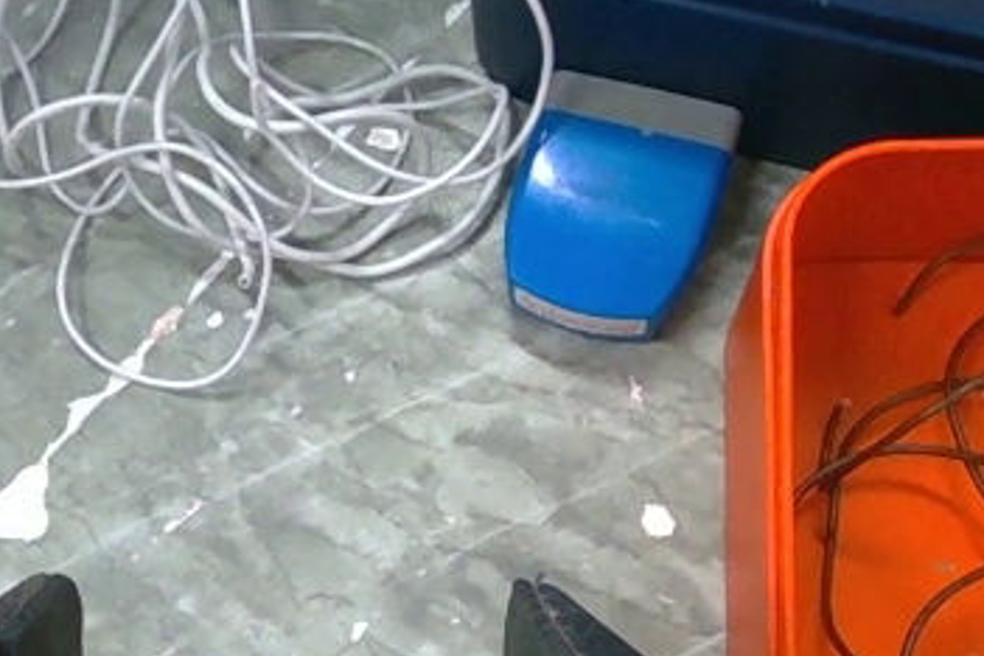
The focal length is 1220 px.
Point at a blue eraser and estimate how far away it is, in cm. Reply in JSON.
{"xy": [632, 149], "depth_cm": 26.0}
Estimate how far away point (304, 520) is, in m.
0.274
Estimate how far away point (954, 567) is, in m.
0.247
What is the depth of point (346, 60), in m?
0.302
